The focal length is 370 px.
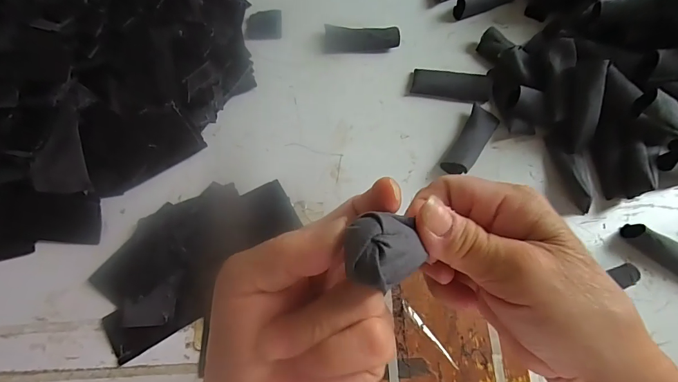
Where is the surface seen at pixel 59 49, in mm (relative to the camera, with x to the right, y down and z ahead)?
(-332, -168, 437)

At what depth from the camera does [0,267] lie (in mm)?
420

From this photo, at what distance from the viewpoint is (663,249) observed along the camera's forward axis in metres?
0.404

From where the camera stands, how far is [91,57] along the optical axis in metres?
0.453

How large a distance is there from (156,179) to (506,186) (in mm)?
410

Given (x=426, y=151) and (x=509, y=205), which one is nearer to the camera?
(x=509, y=205)

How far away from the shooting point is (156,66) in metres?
0.470

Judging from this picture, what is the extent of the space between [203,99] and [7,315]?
0.318 m

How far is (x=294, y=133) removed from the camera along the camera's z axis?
48.7cm

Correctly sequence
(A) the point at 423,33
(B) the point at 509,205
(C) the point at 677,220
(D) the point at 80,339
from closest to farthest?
1. (B) the point at 509,205
2. (D) the point at 80,339
3. (C) the point at 677,220
4. (A) the point at 423,33

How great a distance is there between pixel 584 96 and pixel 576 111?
0.73 inches

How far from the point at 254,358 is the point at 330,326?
3.3cm

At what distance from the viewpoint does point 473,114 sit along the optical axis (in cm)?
48.5

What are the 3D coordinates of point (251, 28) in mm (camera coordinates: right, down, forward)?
(-131, -244, 552)

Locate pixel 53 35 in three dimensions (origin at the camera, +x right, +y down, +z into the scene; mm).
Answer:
(-338, -185, 437)

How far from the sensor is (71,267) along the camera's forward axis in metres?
0.414

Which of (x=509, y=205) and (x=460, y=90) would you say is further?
(x=460, y=90)

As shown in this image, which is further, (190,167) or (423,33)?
(423,33)

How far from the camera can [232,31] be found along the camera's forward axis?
1.748 feet

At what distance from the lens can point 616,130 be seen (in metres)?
0.451

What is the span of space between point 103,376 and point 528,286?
16.29 inches

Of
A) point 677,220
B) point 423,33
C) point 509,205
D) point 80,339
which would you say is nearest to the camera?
point 509,205

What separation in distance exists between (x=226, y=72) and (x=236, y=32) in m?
0.081
